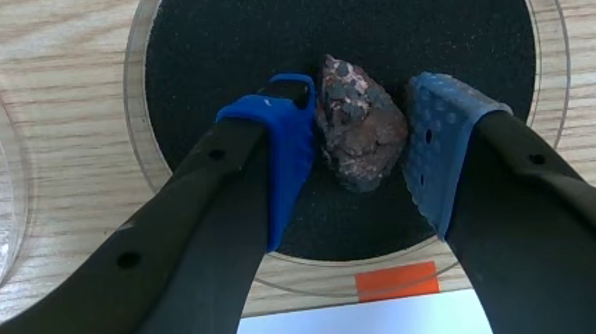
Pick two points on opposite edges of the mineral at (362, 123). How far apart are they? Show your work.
Physical size ≈ 2.3 cm
Endpoints: (316, 123), (407, 123)
Size in pixels = 407 - 316 = 91 px
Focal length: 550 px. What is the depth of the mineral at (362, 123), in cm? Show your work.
Depth = focal length × physical size / size in pixels = 550 × 2.3 / 91 = 13.9 cm
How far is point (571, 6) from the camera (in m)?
0.123
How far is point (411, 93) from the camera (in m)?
0.128
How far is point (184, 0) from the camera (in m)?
0.117
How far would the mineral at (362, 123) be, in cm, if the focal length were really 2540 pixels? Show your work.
Depth = focal length × physical size / size in pixels = 2540 × 2.3 / 91 = 64.2 cm
